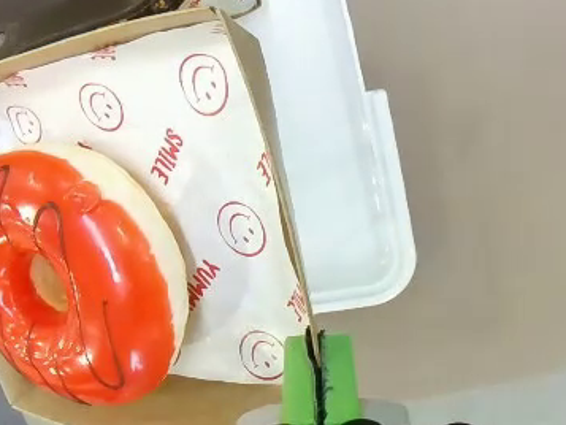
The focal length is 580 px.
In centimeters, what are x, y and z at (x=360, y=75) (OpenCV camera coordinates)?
(6.0, -10.5, 42.9)

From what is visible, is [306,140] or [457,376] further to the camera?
[457,376]

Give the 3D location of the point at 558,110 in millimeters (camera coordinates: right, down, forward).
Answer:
(229, -84, 435)

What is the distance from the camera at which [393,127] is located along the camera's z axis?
0.459 meters

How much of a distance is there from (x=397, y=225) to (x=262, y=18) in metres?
0.199

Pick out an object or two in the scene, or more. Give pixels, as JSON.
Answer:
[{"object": "open cardboard box", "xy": [237, 102]}]

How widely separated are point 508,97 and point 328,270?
21.1cm

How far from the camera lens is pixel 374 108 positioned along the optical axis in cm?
43.2

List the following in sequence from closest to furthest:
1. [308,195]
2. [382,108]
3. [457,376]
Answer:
[382,108], [308,195], [457,376]

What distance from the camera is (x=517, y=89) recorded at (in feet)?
1.424

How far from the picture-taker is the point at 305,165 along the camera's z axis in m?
0.473

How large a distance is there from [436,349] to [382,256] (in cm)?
12.2

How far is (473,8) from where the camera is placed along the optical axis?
1.369 feet

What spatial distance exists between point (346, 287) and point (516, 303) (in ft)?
0.534

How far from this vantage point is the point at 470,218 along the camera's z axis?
478mm

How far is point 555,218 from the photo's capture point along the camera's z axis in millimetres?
467

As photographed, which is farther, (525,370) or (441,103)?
(525,370)

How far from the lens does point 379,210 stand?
471 mm
